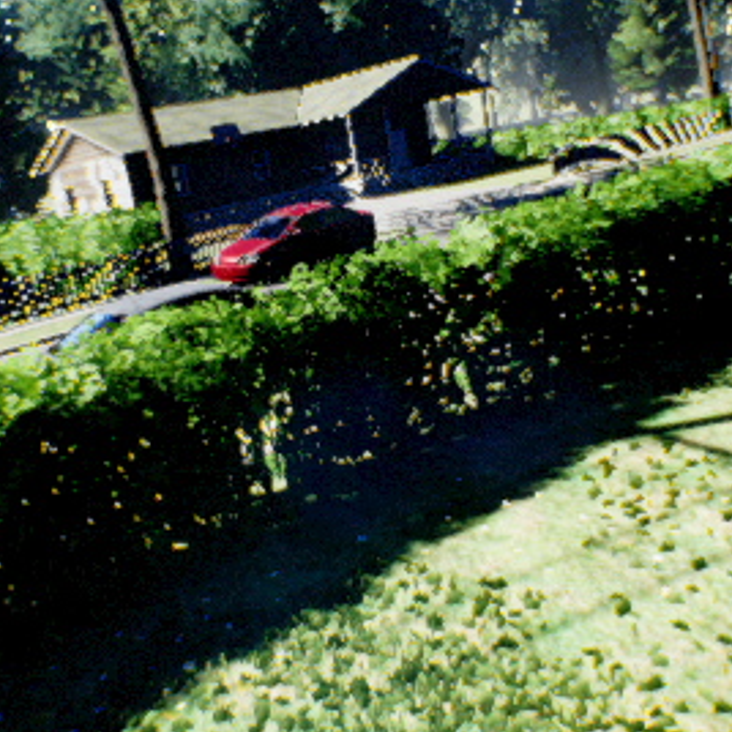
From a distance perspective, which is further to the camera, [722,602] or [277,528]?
[277,528]

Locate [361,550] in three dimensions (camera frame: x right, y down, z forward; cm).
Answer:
(-4, 147, 728)

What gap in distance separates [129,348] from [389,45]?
2349 inches

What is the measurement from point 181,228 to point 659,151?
23427mm

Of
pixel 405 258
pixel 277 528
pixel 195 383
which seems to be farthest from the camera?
pixel 405 258

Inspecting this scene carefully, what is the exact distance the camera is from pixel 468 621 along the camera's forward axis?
5.95 m

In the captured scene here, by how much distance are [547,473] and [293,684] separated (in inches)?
132

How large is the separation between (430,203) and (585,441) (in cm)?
2866

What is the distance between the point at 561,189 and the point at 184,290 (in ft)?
73.8

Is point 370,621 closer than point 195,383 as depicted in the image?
Yes

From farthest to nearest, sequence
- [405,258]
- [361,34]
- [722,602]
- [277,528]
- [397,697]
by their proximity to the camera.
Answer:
[361,34]
[405,258]
[277,528]
[722,602]
[397,697]

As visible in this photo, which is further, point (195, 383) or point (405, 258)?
point (405, 258)

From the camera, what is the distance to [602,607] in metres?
5.90

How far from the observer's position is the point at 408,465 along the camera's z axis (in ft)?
29.0

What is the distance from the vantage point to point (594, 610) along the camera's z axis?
588 centimetres

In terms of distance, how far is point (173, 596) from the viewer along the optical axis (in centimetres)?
709

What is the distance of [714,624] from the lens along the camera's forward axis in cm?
552

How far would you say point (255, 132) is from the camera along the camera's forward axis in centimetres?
4397

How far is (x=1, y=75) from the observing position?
71708 millimetres

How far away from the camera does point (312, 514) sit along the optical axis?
8.12 m

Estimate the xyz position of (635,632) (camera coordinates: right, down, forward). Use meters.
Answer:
(1.64, 1.61, 5.54)

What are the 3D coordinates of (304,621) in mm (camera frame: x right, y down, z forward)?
(-442, 1771, 6315)

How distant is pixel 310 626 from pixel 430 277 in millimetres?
3733
